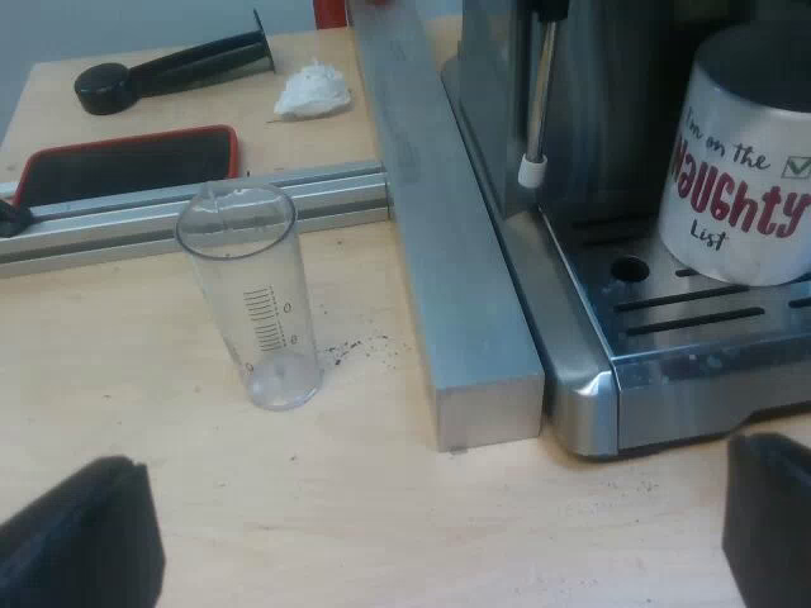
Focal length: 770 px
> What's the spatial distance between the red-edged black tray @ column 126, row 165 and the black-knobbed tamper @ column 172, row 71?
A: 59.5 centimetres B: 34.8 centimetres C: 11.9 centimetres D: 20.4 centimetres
C
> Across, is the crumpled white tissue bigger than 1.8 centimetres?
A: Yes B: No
A
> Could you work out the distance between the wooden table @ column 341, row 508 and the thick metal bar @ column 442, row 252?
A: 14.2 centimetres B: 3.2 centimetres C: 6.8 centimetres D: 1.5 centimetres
A
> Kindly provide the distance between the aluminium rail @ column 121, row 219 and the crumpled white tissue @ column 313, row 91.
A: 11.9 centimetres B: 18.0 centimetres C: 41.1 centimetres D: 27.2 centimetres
B
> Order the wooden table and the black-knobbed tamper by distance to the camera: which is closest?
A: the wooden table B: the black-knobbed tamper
A
